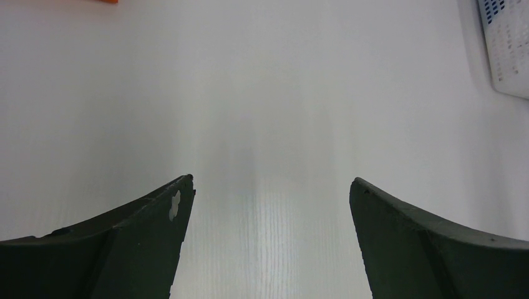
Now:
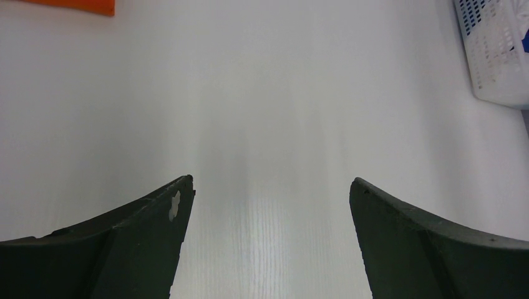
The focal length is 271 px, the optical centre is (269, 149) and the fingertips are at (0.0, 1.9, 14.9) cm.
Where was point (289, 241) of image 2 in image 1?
[298, 239]
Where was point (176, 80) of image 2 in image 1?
[183, 74]
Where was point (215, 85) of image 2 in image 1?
[223, 80]
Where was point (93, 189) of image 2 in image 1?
[98, 185]
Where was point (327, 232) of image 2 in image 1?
[336, 230]
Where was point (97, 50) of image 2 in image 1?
[100, 42]
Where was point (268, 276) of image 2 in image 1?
[276, 274]
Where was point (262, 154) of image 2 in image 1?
[270, 150]
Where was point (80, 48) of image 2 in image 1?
[83, 39]
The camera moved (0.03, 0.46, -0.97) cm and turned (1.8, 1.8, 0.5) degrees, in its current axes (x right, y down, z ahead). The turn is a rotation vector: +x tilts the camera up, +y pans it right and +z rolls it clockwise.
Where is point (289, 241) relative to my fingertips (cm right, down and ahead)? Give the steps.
Same point in image 1: (298, 239)
Lens distortion: small
Without the rotation = (298, 239) rotated by (-1.8, -1.8, -0.5) degrees = (291, 248)
Disparity in y = 248 − 241 = 7 px, too small to triangulate
Depth by eye ≈ 31.9 cm
Right of the camera ≈ 2.5 cm
Down from the camera ≈ 11.0 cm
Offset = (right, down, depth) − fingertips = (2.5, 11.0, 31.9) − (0.0, 1.9, 14.9) = (2.5, 9.1, 17.0) cm
Between the fingers? no
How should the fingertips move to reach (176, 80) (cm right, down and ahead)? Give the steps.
Same point in image 1: (183, 74)
Lens distortion: small
Without the rotation = (183, 74) rotated by (-1.8, -1.8, -0.5) degrees = (174, 83)
Disparity in y = 83 − 80 = 3 px, too small to triangulate
Depth by eye ≈ 30.6 cm
Right of the camera = (x − centre x) × depth / focal length = (176 − 269) × 30.6 / 271 = -10.5 cm
Down from the camera = (y − centre y) × depth / focal length = (80 − 149) × 30.6 / 271 = -7.8 cm
Offset = (right, down, depth) − fingertips = (-10.5, -7.8, 30.6) − (0.0, 1.9, 14.9) = (-10.5, -9.7, 15.7) cm
Between the fingers? no
